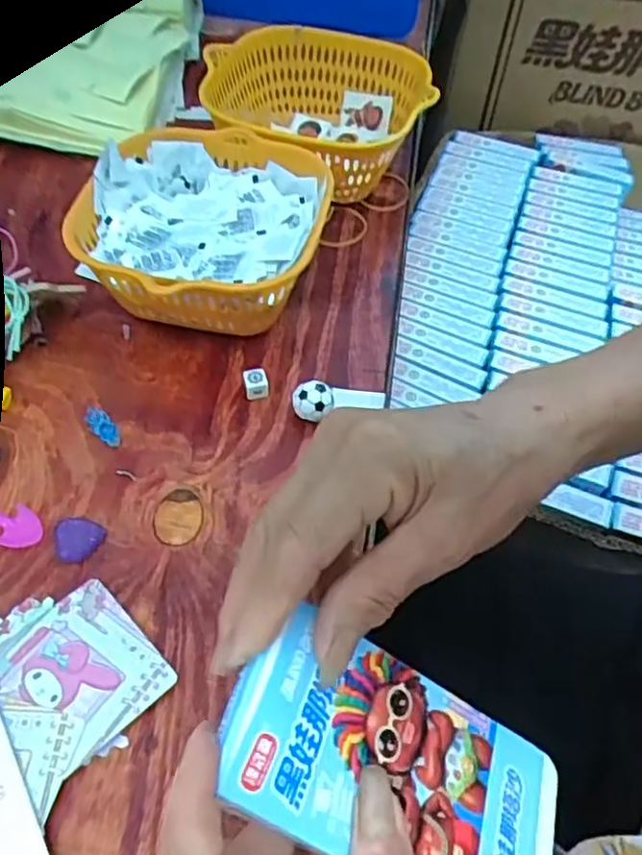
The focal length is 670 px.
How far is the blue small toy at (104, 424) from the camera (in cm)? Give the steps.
Edge pixels: (88, 407), (118, 447)
True span ≈ 2.6 cm
Span in the image = √((118 − 88)² + (447 − 407)²) = 50 px
Depth = focal length × true span ÷ span in the image = 670 × 2.6 ÷ 50 = 34.8 cm
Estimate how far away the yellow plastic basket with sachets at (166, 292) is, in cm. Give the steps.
Edge pixels: (60, 232), (322, 232)
True span ≈ 15.7 cm
Span in the image = 322 − 60 = 262 px
Depth = focal length × true span ÷ span in the image = 670 × 15.7 ÷ 262 = 40.1 cm
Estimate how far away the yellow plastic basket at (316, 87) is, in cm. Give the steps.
Edge pixels: (204, 48), (390, 165)
True span ≈ 15.9 cm
Span in the image = √((390 − 204)² + (165 − 48)²) = 220 px
Depth = focal length × true span ÷ span in the image = 670 × 15.9 ÷ 220 = 48.4 cm
